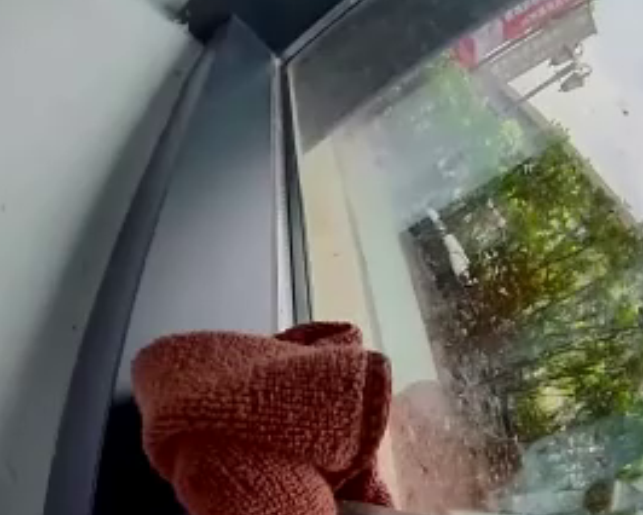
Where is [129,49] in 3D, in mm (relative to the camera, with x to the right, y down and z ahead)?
(-167, -192, 291)

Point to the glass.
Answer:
(622, 192)

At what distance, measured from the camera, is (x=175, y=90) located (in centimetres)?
31.3

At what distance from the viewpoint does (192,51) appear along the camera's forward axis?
1.250 ft

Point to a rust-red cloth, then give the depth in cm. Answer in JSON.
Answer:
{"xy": [255, 460], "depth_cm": 7.0}

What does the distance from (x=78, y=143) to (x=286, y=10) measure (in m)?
0.312

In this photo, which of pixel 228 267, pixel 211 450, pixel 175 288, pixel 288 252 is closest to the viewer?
pixel 211 450

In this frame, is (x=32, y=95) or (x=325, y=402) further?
(x=32, y=95)

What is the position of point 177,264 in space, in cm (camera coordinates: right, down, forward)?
(-5.5, 0.2, 13.4)

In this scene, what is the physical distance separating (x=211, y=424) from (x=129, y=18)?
1.348 feet

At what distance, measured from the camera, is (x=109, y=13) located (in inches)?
11.71

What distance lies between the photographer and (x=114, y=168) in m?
0.211

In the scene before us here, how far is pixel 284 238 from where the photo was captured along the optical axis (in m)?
0.219

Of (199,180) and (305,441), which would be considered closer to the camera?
(305,441)

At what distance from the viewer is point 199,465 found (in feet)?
0.229

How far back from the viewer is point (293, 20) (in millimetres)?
405

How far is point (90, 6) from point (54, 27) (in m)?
0.073

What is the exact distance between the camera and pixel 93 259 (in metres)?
0.167

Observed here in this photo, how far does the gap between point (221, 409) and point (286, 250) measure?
14.7 centimetres
